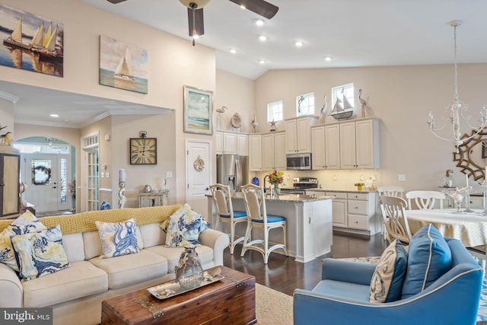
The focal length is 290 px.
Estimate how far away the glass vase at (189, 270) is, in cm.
212.9
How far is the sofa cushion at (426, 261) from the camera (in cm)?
138.6
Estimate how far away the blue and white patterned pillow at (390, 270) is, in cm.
150.3
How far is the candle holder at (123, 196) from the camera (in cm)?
422.7
